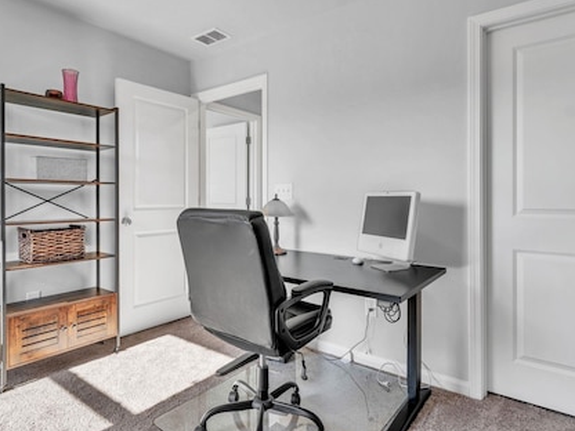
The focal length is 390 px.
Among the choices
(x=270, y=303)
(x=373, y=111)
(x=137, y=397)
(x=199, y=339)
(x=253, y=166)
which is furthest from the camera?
(x=253, y=166)

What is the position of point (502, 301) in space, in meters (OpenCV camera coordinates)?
(1.19, 0.48, 2.23)

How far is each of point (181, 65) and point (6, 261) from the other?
2.28 meters

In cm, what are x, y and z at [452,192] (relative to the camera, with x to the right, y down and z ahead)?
(95, -13, 229)

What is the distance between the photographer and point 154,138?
3.23m

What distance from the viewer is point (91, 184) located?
2.62m

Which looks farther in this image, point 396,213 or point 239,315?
point 396,213

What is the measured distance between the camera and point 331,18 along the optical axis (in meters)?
2.75

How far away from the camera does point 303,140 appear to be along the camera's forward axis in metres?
2.92

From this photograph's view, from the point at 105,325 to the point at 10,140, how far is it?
139 centimetres

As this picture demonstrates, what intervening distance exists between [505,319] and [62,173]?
2.93m

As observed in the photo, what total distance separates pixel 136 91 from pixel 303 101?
136 centimetres

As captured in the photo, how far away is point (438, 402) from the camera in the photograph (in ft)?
7.17

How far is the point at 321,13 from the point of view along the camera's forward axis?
2.78 meters

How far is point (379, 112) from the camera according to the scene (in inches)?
101

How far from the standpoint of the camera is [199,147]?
3652 mm

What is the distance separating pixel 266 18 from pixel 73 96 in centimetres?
147

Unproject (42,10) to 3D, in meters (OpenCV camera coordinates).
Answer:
(-1.72, -1.44, 2.61)

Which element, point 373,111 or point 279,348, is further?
point 373,111

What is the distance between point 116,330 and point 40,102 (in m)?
1.66

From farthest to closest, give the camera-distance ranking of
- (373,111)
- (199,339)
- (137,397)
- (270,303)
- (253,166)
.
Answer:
(253,166) > (199,339) > (373,111) > (137,397) > (270,303)

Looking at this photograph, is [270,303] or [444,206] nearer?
[270,303]

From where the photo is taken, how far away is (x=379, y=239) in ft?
7.40
